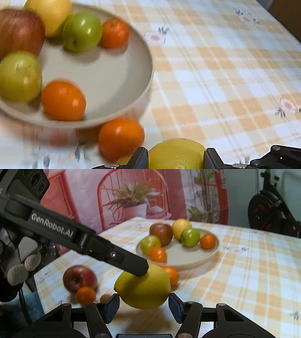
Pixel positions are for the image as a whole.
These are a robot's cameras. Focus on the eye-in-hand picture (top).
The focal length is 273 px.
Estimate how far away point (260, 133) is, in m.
0.324
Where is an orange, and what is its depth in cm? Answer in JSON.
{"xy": [121, 139], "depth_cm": 22.4}
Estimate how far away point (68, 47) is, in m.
0.290
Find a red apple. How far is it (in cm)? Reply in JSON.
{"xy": [15, 33], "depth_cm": 22.5}
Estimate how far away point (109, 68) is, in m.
0.308
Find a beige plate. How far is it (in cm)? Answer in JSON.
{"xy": [122, 70], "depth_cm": 31.3}
